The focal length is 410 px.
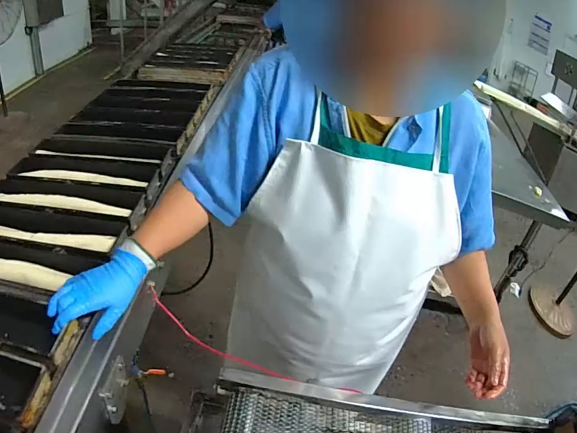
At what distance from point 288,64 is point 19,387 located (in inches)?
24.89

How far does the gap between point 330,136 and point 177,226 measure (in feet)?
0.891

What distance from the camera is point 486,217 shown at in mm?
663

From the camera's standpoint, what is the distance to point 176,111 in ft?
4.279

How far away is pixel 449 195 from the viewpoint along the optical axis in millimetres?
597

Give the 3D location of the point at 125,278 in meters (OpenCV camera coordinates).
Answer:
(-0.242, 0.091, 0.569)

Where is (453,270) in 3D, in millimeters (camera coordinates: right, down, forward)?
(302, 83, 692)

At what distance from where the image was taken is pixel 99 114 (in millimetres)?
1146

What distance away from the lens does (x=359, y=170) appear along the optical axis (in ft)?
1.859

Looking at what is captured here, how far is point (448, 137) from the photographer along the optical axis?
0.589 meters

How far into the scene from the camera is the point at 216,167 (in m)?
0.635

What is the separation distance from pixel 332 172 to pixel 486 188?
0.945ft

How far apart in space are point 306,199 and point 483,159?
0.305 meters

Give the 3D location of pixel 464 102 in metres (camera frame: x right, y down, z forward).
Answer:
(0.287, -0.182, 0.589)

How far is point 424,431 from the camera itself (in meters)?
0.619

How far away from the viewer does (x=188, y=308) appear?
161.0 centimetres

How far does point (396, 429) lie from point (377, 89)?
54.5cm
